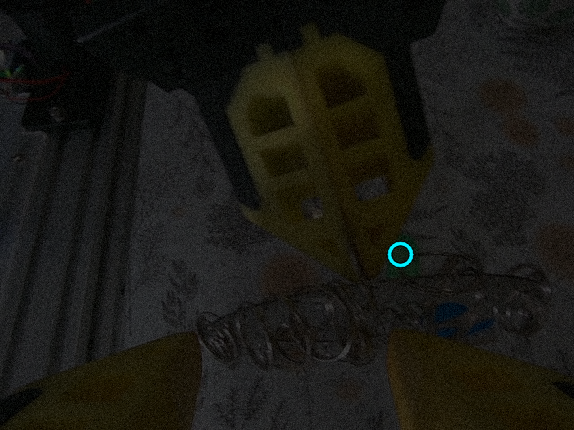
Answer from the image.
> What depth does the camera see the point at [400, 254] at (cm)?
Approximately 24.2 cm.
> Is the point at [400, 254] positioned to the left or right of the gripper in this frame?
Right.
